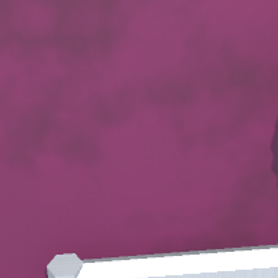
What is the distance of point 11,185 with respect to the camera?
5.24 inches

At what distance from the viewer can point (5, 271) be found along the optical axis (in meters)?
0.146

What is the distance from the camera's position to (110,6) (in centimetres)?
11.4

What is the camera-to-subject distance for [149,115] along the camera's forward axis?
127 mm

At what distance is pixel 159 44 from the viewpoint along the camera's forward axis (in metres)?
0.119

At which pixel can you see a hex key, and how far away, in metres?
(190,273), 0.140 metres
